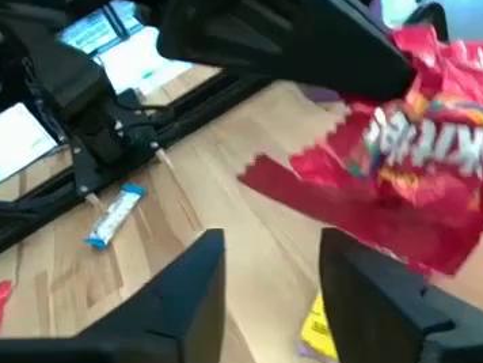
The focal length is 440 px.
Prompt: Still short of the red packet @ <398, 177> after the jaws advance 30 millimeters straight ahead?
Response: No.

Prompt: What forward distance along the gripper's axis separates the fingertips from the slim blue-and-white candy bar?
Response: Along the gripper's pointing direction, the slim blue-and-white candy bar lies ahead of the fingertips by 362 millimeters.

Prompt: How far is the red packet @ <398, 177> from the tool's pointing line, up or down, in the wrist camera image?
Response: According to the wrist camera, the red packet @ <398, 177> sits relative to the claw's center line at 11 millimeters up.

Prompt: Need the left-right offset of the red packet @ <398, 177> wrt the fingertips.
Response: For the fingers to line up with the red packet @ <398, 177>, the hand should shift 34 millimeters to the right.

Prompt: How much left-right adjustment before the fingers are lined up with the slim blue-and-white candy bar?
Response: For the fingers to line up with the slim blue-and-white candy bar, the hand should shift 159 millimeters to the left.

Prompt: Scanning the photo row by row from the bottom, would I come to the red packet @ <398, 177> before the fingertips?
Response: No.

